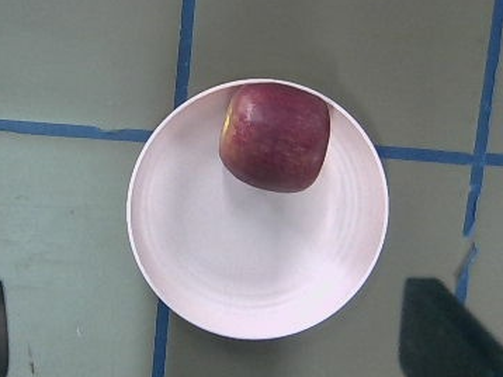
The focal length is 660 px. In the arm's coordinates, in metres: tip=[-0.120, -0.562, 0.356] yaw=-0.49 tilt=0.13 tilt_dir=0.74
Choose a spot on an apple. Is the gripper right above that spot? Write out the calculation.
Apple: at (276, 132)
Spot straight below the gripper: (161, 152)
Gap right in the image ≈ 0.074 m
Gap up in the image ≈ 0.018 m
Image right, in the arm's axes = (cos(yaw), sin(yaw)) = (cos(-0.49), sin(-0.49)) = (0.882, -0.471)
Image up, in the arm's axes = (-sin(yaw), cos(yaw)) = (0.471, 0.882)
Move = gap right × image right + gap up × image up = 0.074 × (0.882, -0.471) + 0.018 × (0.471, 0.882) = (0.074, -0.019) m
Goal = tip + move = (-0.120, -0.562) + (0.074, -0.019) = (-0.046, -0.581) m
Length of the move = √(0.074² + (-0.019)²) = 0.076 m
Lined up (within 0.02 m)? 0.076 ≥ 0.02, so no
